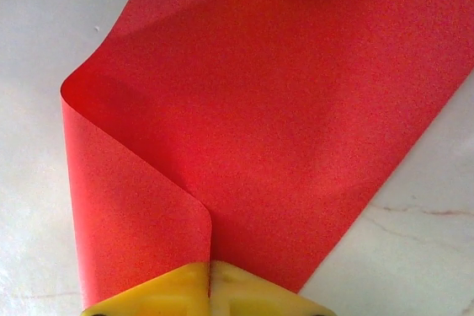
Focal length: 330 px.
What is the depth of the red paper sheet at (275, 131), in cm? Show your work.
Actual size ≈ 11.2 cm
Opposite edges: (66, 131), (422, 131)
Apparent size = 422 − 66 = 356 px
Distance from the camera = focal length × actual size / apparent size = 330 × 11.2 / 356 = 10.4 cm
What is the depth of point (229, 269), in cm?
8.5
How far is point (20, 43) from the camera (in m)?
0.139
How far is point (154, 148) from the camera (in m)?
0.106
